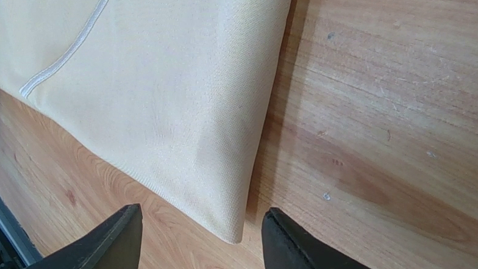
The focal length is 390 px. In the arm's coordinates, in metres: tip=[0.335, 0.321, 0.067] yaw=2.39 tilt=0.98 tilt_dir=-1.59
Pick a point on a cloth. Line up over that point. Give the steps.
Cloth: at (126, 38)
Going straight down, the gripper lands at: (277, 187)
Gap right in the image: about -0.113 m
Gap up in the image: about 0.075 m
Image right, in the arm's axes = (cos(yaw), sin(yaw)) = (cos(2.39), sin(2.39)) = (-0.731, 0.683)
Image up, in the arm's axes = (-sin(yaw), cos(yaw)) = (-0.683, -0.731)
Move = gap right * image right + gap up * image up = -0.113 * (-0.731, 0.683) + 0.075 * (-0.683, -0.731) = (0.031, -0.132) m
Goal = tip + move = (0.335, 0.321) + (0.031, -0.132) = (0.366, 0.189) m
Length of the move = sqrt(0.031^2 + (-0.132)^2) = 0.136 m
Lined up to begin with (within 0.02 m)? 0.136 >= 0.02, so no
